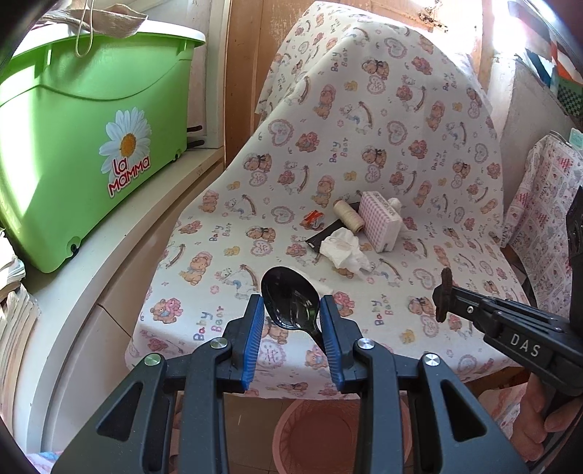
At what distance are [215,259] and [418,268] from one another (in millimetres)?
254

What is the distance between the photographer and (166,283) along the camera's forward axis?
8.10 inches

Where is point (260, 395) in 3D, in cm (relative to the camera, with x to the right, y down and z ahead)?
(-4.2, 21.4, 26.1)

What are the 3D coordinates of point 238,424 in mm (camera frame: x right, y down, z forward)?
(-123, 436, 396)

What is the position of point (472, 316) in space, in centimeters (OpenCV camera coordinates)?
(11.9, 4.8, 10.4)

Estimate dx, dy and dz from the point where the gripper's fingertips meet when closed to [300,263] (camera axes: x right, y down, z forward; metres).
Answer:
(0.012, -0.013, 0.119)

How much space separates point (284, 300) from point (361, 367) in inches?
2.41

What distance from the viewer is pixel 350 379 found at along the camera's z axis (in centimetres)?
6.3

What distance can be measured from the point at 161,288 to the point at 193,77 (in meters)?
0.432

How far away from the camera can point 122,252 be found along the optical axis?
0.727 feet

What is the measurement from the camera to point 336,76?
222 mm

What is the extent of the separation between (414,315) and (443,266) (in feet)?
0.377

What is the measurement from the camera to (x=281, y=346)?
0.172m

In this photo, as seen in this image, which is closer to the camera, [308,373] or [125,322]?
[308,373]

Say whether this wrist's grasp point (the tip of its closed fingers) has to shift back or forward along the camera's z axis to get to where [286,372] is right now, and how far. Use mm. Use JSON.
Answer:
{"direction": "forward", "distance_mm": 34}

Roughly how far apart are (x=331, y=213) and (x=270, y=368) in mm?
231

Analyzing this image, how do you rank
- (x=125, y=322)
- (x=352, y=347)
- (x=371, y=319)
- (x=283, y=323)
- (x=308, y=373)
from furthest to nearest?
(x=125, y=322) > (x=371, y=319) > (x=308, y=373) > (x=283, y=323) > (x=352, y=347)

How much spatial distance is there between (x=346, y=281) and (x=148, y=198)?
11.87 inches

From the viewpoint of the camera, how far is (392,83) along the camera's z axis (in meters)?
0.219

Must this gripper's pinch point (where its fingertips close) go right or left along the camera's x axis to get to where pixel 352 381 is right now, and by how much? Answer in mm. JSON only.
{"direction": "right", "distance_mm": 21}

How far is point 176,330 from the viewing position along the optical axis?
0.554 feet

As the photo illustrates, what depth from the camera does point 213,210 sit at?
12.26 inches

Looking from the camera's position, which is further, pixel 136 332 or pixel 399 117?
pixel 399 117

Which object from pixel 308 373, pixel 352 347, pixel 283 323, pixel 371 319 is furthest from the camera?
pixel 371 319

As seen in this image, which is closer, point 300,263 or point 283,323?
point 283,323

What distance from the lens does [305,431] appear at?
0.395 m

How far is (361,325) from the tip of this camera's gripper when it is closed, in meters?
0.102
